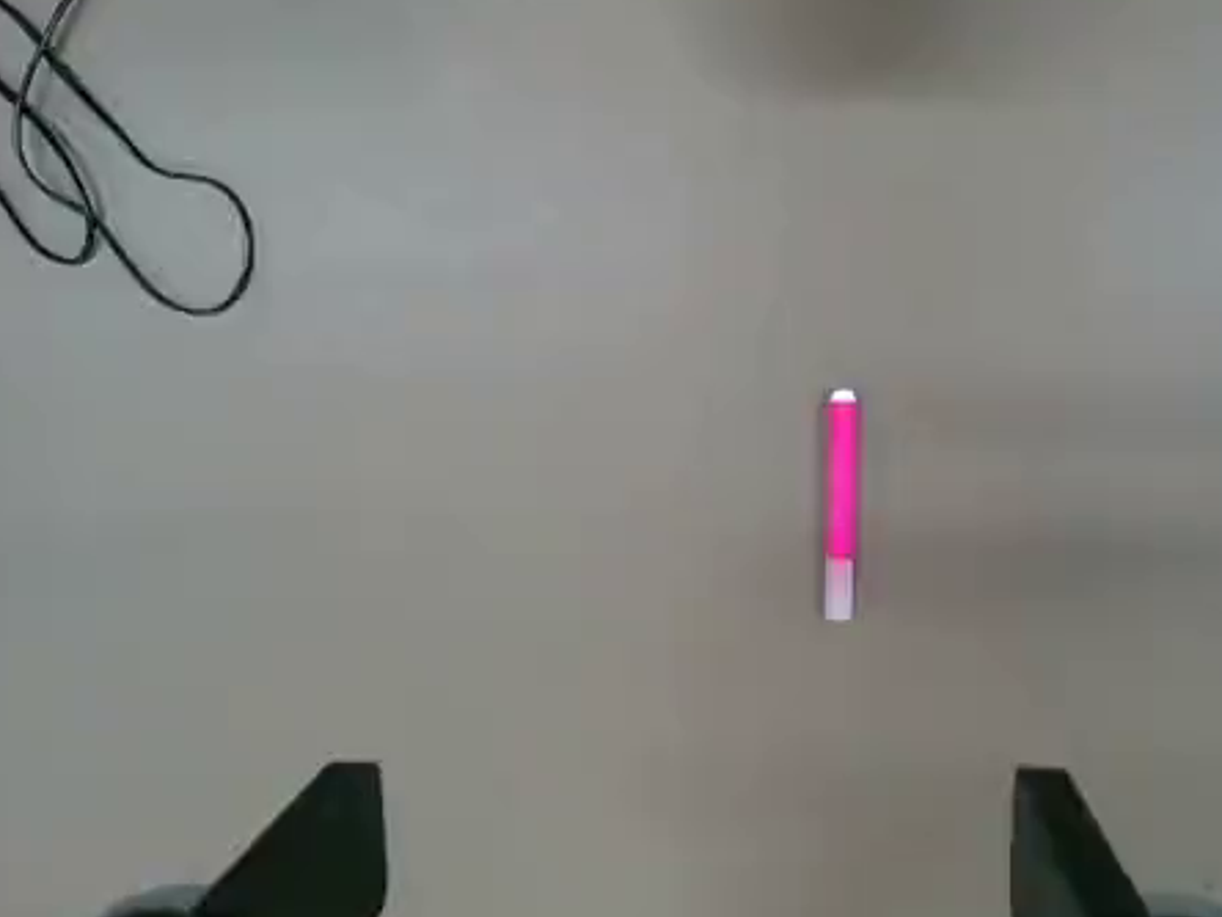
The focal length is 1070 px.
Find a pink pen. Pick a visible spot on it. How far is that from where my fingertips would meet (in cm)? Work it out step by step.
Where the fingertips would meet: at (705, 783), depth ≈ 15.6 cm
Pink pen: at (843, 508), depth ≈ 61.1 cm
Ahead = object depth - fingertip depth = 61.1 - 15.6 = 45.5 cm
Right of the fingertips ≈ 5.5 cm
Down from the fingertips ≈ -1.0 cm
Total distance = sqrt(ahead^2 + right^2 + down^2) = sqrt(45.5^2 + 5.5^2 + (-1.0)^2) = 45.8 cm
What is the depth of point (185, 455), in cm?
60.8
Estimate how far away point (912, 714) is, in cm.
63.4
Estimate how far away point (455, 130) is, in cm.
58.7
